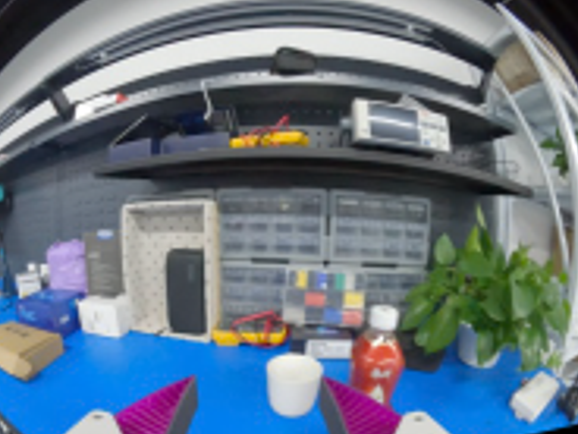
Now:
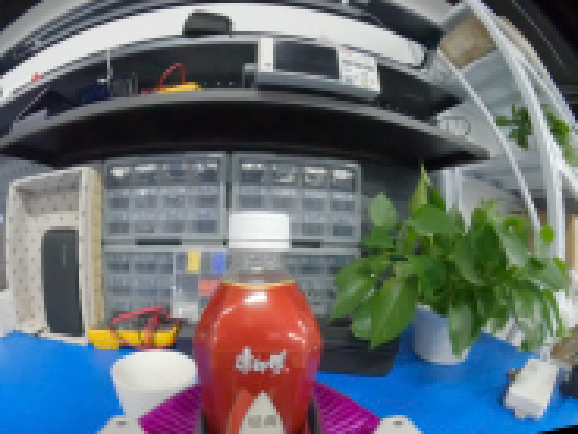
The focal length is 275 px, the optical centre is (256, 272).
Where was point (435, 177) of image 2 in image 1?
[490, 201]
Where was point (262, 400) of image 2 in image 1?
[381, 389]
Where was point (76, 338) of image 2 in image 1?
[199, 336]
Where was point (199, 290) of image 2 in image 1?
[305, 301]
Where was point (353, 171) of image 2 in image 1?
[424, 206]
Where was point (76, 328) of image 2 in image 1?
[199, 329]
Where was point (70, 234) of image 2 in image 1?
[197, 255]
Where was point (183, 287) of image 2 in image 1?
[293, 299]
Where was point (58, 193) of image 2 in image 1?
[173, 215]
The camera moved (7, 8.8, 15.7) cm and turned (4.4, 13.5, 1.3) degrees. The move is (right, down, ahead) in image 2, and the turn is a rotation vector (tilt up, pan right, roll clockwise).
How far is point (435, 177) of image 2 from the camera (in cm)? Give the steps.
In image 1: (490, 201)
Lens distortion: too large to triangulate
Estimated depth ≈ 72.5 cm
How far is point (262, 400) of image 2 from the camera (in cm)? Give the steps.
In image 1: (381, 389)
Lens distortion: too large to triangulate
Estimated depth ≈ 10.0 cm
